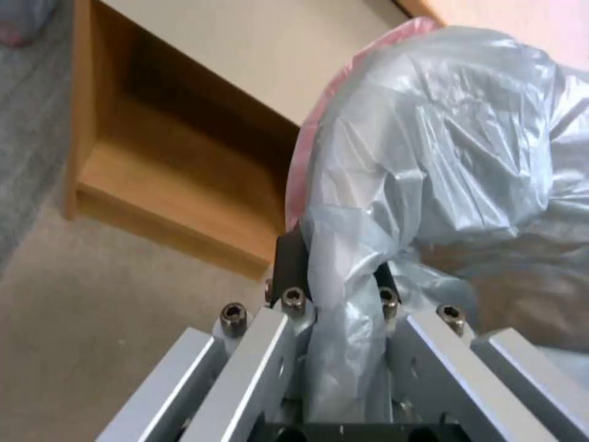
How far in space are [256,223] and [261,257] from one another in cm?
5.8

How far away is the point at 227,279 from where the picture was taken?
1.817 feet

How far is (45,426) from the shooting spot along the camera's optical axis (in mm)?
335

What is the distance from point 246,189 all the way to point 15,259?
1.160ft

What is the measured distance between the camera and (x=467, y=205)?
119 millimetres

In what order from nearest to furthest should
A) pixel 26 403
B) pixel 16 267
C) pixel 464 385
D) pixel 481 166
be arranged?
pixel 464 385, pixel 481 166, pixel 26 403, pixel 16 267

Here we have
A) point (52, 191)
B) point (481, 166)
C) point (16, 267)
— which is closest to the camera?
point (481, 166)

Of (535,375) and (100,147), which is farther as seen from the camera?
(100,147)

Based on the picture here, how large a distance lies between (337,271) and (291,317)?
0.062 feet

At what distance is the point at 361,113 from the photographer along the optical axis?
0.369 feet

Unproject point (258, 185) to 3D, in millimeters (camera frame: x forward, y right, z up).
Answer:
(628, -77, 55)

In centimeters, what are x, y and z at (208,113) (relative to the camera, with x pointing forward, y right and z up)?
(65.4, -18.8, 17.4)

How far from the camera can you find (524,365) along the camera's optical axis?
73 mm

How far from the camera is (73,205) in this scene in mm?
439

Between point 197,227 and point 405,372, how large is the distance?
44.6 centimetres

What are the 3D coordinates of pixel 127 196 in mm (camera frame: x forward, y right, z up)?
(448, -251, 27)

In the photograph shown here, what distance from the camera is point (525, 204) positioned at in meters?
0.124

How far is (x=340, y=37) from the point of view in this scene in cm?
32.8

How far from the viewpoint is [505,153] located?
0.115 m

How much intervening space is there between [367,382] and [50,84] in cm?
69.8

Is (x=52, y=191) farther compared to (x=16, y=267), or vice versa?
(x=52, y=191)

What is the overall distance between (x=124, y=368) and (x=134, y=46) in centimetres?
42.0

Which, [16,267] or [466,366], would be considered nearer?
[466,366]
